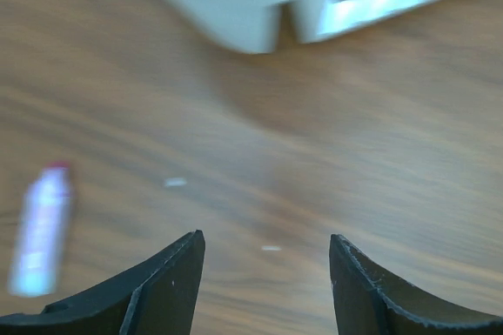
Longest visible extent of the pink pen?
~10.2 centimeters
